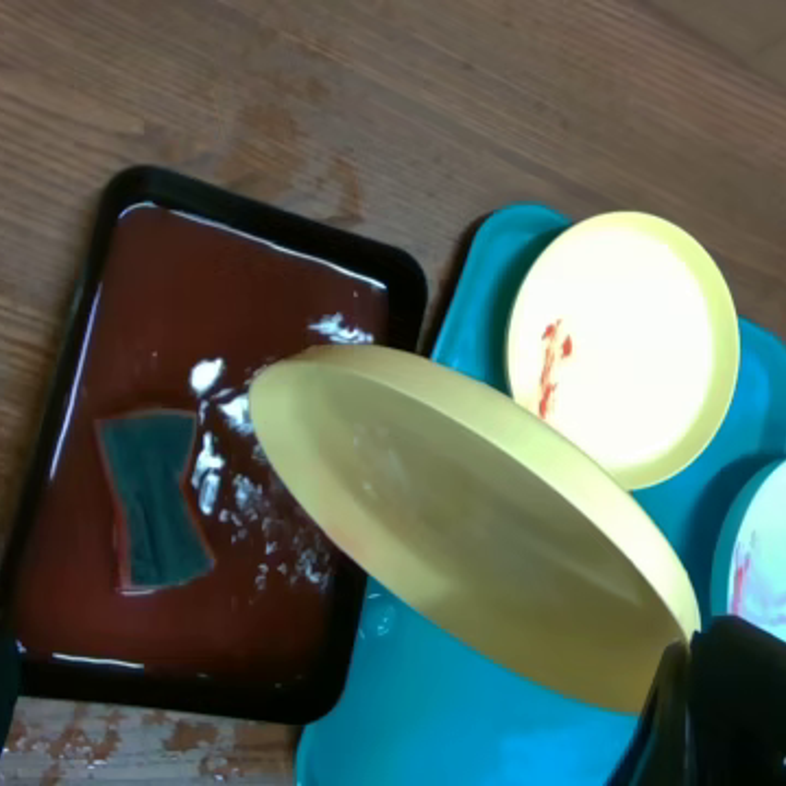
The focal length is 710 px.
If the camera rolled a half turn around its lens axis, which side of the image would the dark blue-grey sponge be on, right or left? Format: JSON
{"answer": "right"}

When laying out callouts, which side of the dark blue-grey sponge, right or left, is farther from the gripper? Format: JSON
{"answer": "left"}

